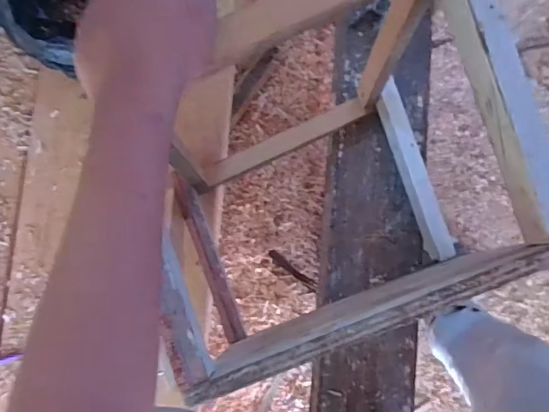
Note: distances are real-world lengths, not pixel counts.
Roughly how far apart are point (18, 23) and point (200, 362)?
0.50 meters

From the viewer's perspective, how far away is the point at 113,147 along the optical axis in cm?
30.9

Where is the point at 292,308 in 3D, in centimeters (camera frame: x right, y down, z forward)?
(3.4, 20.5, 95.1)

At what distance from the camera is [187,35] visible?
0.34m

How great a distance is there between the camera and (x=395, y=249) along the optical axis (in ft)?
2.21

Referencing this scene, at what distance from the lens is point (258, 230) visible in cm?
95.2

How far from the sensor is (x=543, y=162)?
1.208ft

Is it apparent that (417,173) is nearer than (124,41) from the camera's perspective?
No

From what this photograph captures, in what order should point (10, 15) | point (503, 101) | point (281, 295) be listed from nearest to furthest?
point (503, 101), point (10, 15), point (281, 295)

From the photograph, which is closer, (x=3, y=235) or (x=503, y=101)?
(x=503, y=101)

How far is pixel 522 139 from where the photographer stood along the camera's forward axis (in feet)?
1.20

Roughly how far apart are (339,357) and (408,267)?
0.506ft

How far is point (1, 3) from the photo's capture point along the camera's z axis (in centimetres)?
62.7

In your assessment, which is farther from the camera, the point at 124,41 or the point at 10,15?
the point at 10,15

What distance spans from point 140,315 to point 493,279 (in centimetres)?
24.9

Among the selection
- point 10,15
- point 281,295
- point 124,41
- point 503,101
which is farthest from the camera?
point 281,295

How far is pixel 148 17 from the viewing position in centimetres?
33.1

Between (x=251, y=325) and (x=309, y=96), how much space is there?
0.52 meters

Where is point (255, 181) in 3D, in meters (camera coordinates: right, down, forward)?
(-0.040, -0.045, 0.978)

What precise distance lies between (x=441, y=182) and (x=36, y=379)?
112.4 cm

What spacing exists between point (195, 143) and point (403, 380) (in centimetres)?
44.0

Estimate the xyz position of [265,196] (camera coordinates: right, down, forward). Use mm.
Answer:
(-20, -17, 978)

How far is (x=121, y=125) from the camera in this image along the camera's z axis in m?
0.31
